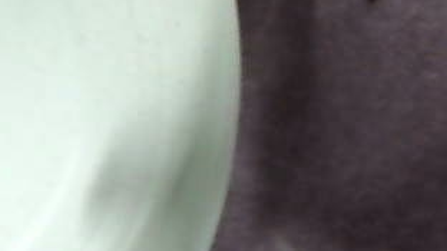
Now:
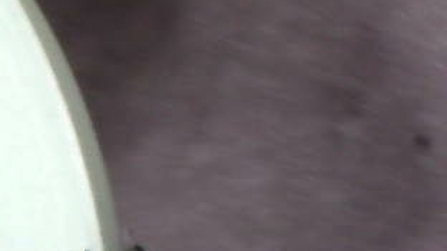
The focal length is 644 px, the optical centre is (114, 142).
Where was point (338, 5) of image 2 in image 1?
out of view
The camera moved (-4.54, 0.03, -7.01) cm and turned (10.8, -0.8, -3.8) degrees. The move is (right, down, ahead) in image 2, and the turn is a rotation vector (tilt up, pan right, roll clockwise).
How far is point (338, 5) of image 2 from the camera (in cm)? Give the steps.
Same point in image 1: out of view, so can't triangulate
Estimated depth: about 22.4 cm
